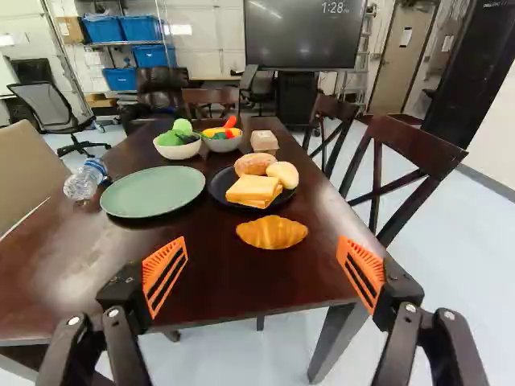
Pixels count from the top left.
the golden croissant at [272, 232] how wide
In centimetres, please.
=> Roughly 6.3 centimetres
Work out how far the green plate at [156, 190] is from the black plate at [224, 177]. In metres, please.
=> Roughly 0.189 metres
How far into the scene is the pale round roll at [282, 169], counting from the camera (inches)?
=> Roughly 21.1 inches
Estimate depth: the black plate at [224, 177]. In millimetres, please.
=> Roughly 590 millimetres
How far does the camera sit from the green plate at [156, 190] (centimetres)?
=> Roughly 52.0 centimetres
